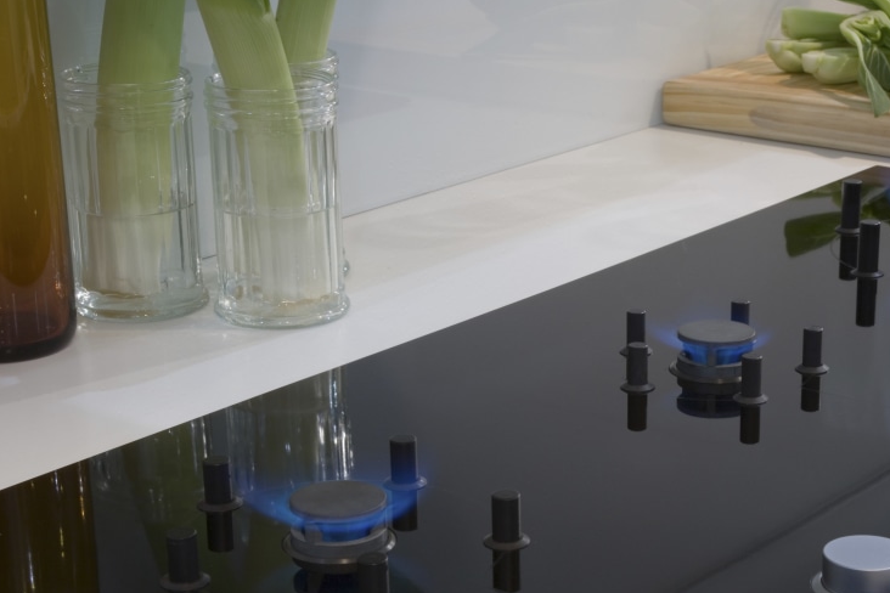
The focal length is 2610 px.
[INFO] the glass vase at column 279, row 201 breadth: 0.08 meters
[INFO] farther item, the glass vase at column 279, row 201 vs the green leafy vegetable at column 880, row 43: The green leafy vegetable
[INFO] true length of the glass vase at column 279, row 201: 0.17 meters
